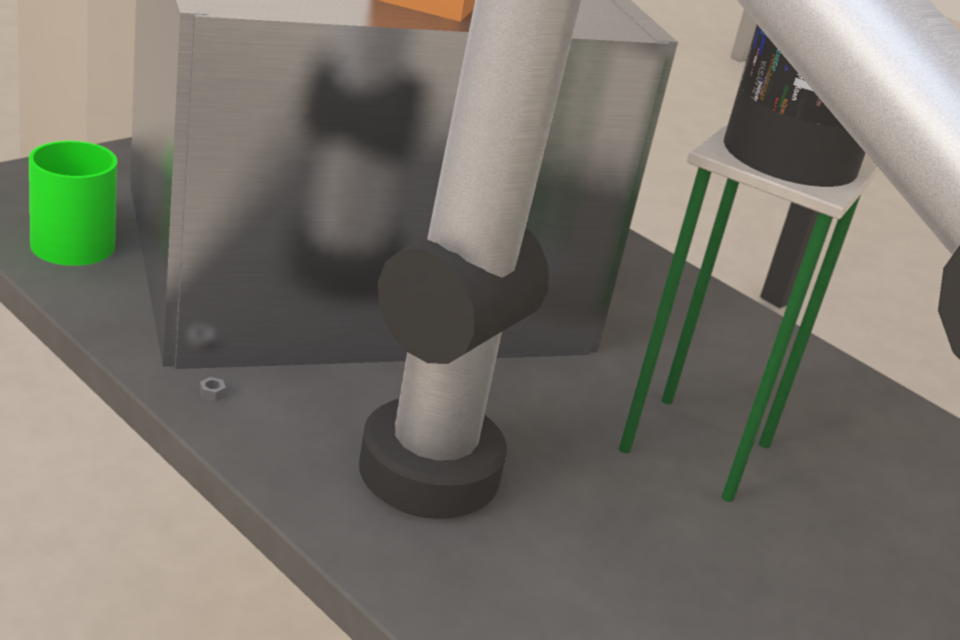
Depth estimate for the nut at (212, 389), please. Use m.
About 0.892 meters
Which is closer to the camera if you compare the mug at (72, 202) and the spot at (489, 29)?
The spot at (489, 29)
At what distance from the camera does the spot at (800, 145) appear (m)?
About 0.775 meters
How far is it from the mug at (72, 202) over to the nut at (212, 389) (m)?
About 0.209 meters
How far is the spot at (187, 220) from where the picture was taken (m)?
About 0.858 meters
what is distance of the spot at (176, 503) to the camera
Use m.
About 1.986 meters
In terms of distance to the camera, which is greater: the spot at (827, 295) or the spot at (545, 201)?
The spot at (827, 295)
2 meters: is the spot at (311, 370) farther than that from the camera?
No
